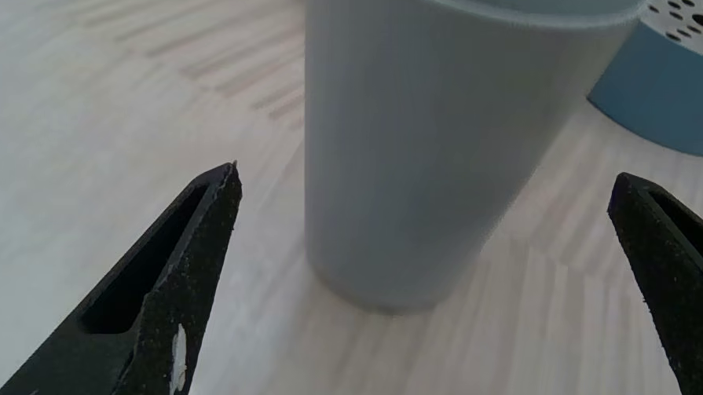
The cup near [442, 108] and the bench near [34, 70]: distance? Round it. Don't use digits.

Twenty-three centimetres.

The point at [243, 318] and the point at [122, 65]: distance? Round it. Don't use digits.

Sixteen centimetres.

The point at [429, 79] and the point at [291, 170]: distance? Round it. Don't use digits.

Thirteen centimetres.

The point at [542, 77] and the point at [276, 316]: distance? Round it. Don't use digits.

Twelve centimetres.

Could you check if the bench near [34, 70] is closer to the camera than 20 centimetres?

No.

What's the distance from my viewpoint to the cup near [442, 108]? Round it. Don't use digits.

Eleven centimetres.

